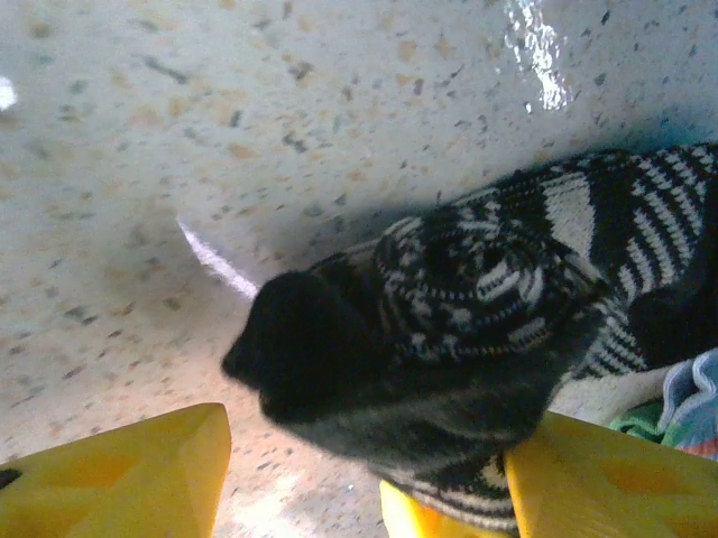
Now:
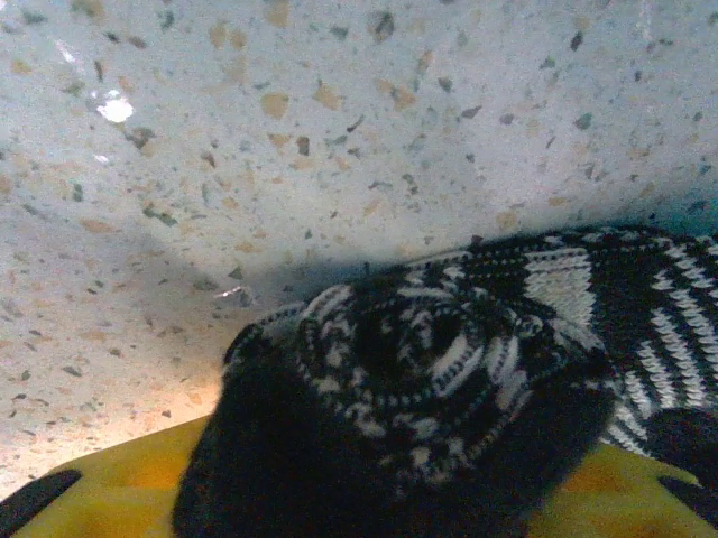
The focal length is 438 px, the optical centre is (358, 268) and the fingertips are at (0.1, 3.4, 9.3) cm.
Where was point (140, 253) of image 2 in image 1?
[269, 179]
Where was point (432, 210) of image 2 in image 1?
[493, 146]
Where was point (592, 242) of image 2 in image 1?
[585, 166]
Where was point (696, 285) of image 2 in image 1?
[660, 187]
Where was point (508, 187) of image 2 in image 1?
[545, 130]
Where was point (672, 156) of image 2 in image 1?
[647, 109]
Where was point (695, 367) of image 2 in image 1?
[666, 251]
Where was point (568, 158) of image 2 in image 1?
[586, 108]
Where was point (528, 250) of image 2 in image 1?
[541, 180]
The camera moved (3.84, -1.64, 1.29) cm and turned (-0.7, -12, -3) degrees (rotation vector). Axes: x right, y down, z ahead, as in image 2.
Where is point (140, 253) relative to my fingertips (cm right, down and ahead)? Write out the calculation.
In image 1: (269, 179)
Lens distortion: small
Without the rotation = (269, 179) rotated by (0.7, 12, 3) degrees = (367, 173)
Shift in x = 367 − 140 = 227 px
Pixels from centre = 367 − 358 = 9 px
Depth = (focal length × move right − pixels from centre × move ahead) / shift = (438 × 3.84 − 9 × 1.29) / 227 = (1681.92 − 11.61) / 227 = 1670.31 / 227 = 7.4 cm
Right of the camera = (x − centre x) × depth / focal length = (140 − 358) × 7.4 / 438 = -3.7 cm
Down from the camera = (y − centre y) × depth / focal length = (253 − 268) × 7.4 / 438 = -0.3 cm
From the fingertips = (right, down, depth) − fingertips = (-3.7, -0.3, 7.4) − (0.1, 3.4, 9.3) = (-3.8, -3.7, -1.9) cm
Would the fingertips close on that exact spot? no
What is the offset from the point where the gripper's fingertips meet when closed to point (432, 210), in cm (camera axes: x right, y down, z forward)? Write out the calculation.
In image 1: (493, 146)
Lens distortion: small
Without the rotation = (493, 146) rotated by (0.7, 12, 3) degrees = (610, 139)
Shift in x = 610 − 432 = 178 px
Pixels from centre = 610 − 358 = 252 px
Depth = (focal length × move right − pixels from centre × move ahead) / shift = (438 × 3.84 − 252 × 1.29) / 178 = (1681.92 − 325.08) / 178 = 1356.84 / 178 = 7.6 cm
Right of the camera = (x − centre x) × depth / focal length = (432 − 358) × 7.6 / 438 = 1.3 cm
Down from the camera = (y − centre y) × depth / focal length = (210 − 268) × 7.6 / 438 = -1.0 cm
From the fingertips = (right, down, depth) − fingertips = (1.3, -1.0, 7.6) − (0.1, 3.4, 9.3) = (1.2, -4.4, -1.7) cm
Would the fingertips close on that exact spot? no
